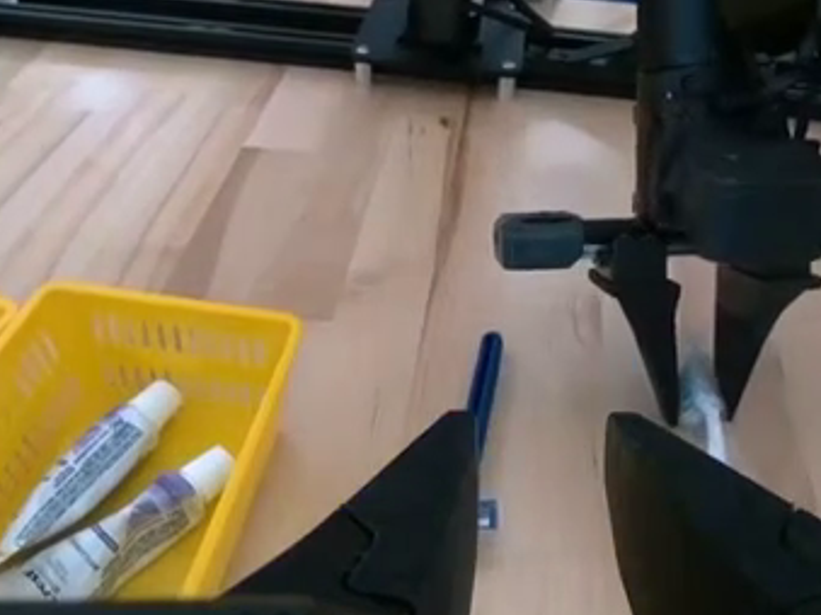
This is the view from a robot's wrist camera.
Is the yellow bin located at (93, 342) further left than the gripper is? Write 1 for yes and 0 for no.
1
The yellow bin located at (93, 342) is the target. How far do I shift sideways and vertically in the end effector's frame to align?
17.5 centimeters to the left / 6.9 centimeters down
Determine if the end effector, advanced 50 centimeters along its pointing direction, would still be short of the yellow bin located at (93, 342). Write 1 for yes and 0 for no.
0
